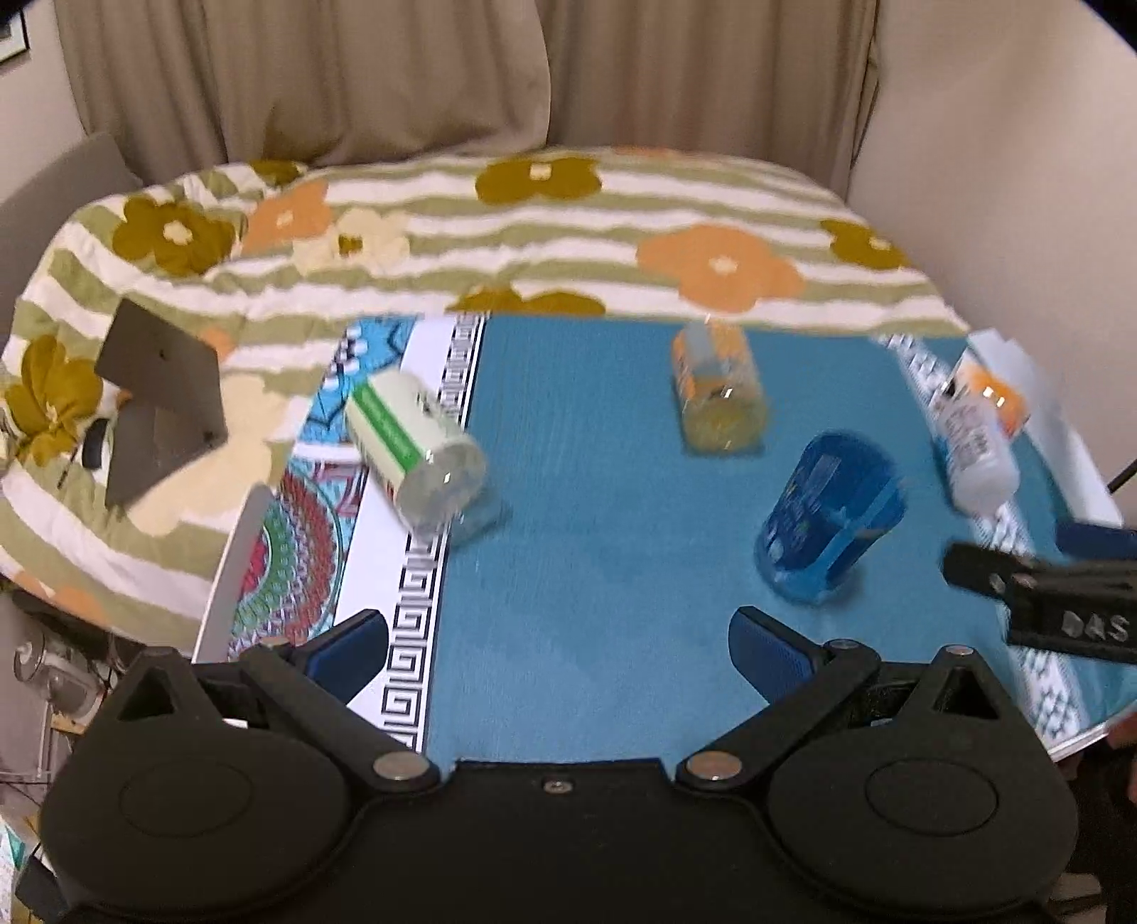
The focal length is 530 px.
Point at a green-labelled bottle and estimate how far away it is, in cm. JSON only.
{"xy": [420, 458], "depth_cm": 27.7}
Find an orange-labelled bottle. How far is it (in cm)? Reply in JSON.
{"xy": [718, 387], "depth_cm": 31.5}
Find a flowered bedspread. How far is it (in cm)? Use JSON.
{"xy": [569, 227], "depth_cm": 86.8}
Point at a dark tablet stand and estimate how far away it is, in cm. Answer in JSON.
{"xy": [160, 405], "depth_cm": 52.6}
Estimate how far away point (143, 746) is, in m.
0.05
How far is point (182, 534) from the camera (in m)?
0.54
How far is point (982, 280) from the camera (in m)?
0.78
